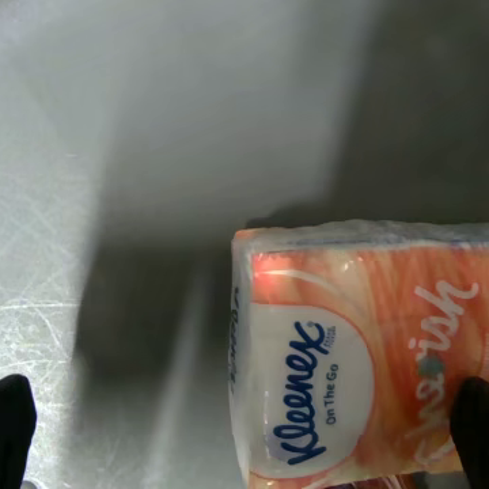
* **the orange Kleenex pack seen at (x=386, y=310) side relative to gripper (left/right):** right
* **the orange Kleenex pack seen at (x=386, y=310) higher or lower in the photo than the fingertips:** higher
